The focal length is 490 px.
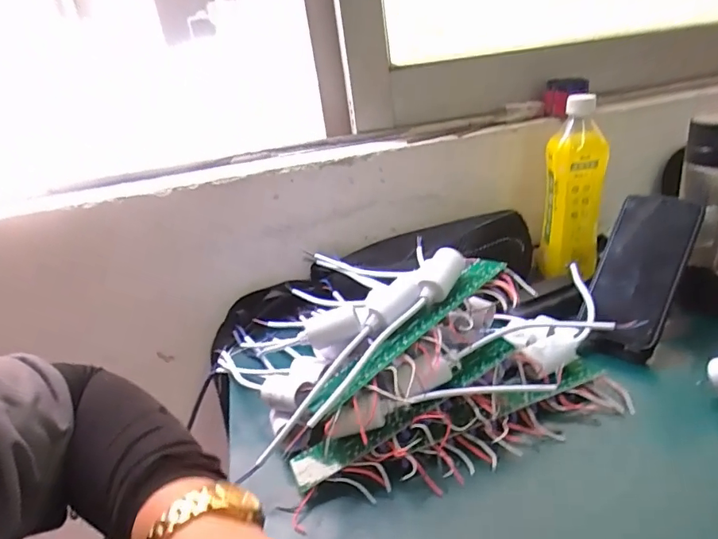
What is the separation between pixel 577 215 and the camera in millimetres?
568

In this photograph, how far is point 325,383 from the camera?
0.399 meters

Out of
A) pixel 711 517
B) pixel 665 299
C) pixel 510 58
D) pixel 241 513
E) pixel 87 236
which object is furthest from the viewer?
pixel 510 58

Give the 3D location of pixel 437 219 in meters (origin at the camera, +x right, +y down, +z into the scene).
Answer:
(0.103, -0.066, 0.634)

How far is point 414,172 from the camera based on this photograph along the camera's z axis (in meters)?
0.615

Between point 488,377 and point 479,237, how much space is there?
24.6 centimetres

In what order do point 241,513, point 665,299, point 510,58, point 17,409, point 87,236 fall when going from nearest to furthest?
point 241,513, point 17,409, point 665,299, point 87,236, point 510,58

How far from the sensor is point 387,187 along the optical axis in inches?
24.15

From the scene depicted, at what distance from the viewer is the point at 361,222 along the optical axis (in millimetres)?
622

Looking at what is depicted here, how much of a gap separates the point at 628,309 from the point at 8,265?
0.673 metres

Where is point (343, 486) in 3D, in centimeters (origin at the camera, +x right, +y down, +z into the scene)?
(-1.1, 16.4, 37.2)

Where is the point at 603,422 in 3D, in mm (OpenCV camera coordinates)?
(204, 127, 398)

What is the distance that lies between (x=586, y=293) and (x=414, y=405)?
9.47 inches

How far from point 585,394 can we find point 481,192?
30.1 cm

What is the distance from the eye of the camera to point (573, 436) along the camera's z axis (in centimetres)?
39.2

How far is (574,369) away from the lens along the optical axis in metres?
0.450

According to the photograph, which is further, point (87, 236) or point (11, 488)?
point (87, 236)

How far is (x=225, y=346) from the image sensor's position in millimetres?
585

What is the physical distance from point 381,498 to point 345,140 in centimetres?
43.7

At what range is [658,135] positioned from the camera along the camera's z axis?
0.655 metres

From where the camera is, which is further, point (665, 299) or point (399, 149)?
point (399, 149)

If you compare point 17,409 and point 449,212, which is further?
point 449,212

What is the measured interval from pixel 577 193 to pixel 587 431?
278 millimetres
